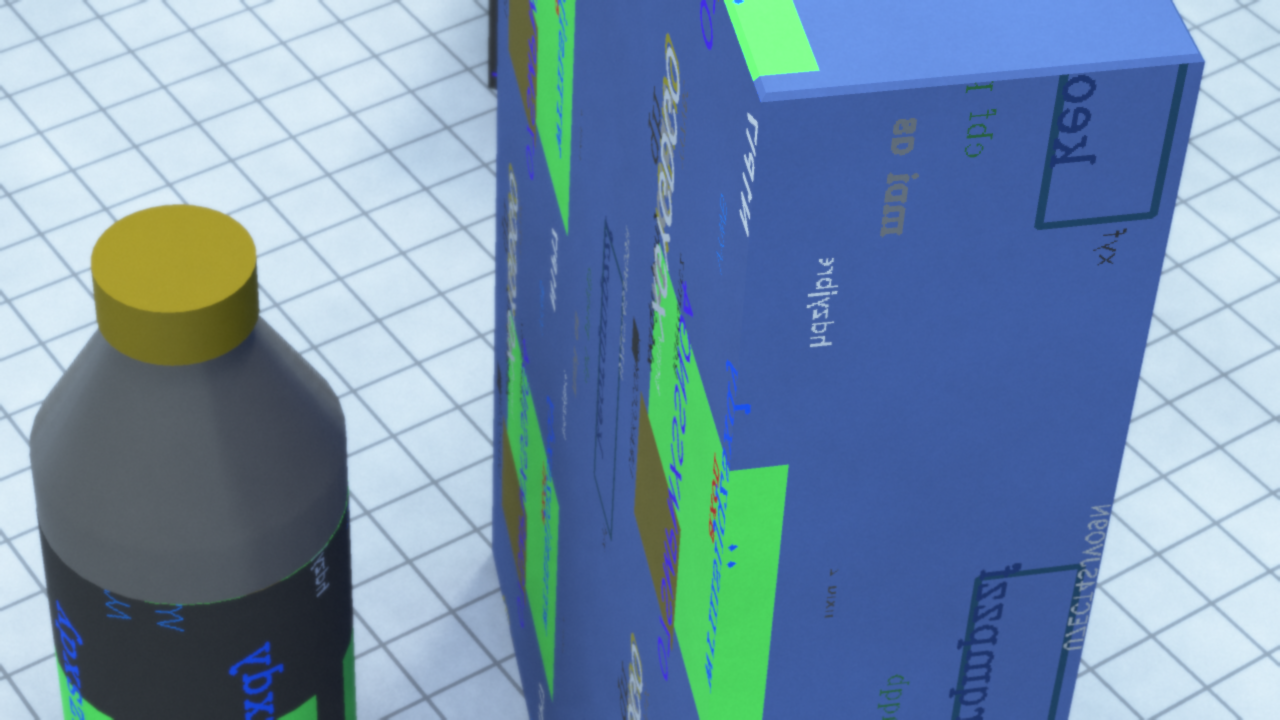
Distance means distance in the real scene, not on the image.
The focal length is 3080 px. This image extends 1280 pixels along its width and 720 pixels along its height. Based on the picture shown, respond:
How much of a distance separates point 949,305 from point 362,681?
0.987 ft

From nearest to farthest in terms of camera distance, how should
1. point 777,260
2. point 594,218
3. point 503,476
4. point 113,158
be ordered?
point 777,260 < point 594,218 < point 503,476 < point 113,158

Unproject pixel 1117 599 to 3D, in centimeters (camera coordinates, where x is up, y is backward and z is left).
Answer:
(-5.5, -71.0, -11.0)

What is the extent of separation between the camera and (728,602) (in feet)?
1.46

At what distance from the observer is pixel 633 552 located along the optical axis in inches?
20.19

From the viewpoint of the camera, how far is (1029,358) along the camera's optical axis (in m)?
0.42

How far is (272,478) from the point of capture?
1.877ft

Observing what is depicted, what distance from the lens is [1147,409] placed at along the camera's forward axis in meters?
0.76

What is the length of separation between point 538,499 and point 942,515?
19.4 cm

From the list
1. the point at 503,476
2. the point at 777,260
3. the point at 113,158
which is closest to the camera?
the point at 777,260

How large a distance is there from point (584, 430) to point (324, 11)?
0.34 meters

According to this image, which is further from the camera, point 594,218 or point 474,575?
point 474,575

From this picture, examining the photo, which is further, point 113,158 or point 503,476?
point 113,158

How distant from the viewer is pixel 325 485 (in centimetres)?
58.1

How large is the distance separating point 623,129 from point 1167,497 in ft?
0.97

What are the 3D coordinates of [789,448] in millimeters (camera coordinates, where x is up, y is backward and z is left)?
(-12, -424, -21)

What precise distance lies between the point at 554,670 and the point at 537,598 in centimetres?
2.0

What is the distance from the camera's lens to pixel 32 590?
2.293 ft

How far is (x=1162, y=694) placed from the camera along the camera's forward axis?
0.69 m

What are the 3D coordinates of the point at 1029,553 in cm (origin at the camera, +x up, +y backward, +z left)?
(-2.8, -44.9, -5.7)

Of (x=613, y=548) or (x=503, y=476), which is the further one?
(x=503, y=476)

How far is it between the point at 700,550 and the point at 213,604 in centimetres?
15.6

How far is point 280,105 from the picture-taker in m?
0.83
